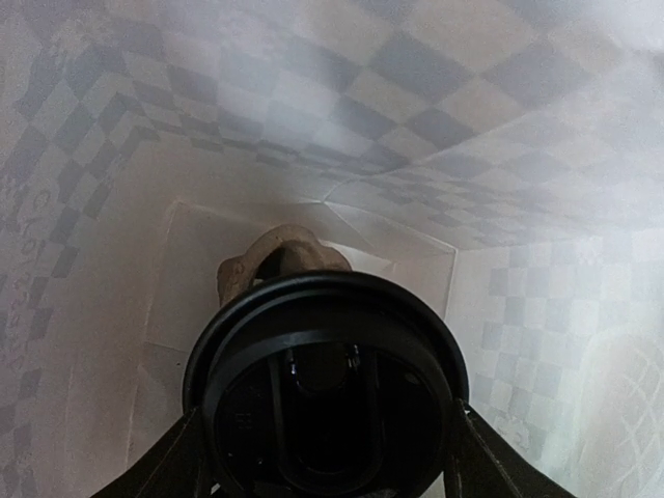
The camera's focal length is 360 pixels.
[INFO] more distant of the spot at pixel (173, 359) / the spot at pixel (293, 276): The spot at pixel (173, 359).
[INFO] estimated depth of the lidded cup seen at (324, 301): 9.0 cm.
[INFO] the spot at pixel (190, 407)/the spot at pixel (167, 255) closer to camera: The spot at pixel (190, 407).
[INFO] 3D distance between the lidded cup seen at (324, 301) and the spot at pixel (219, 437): 4.5 cm.
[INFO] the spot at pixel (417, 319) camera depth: 9.3 cm.
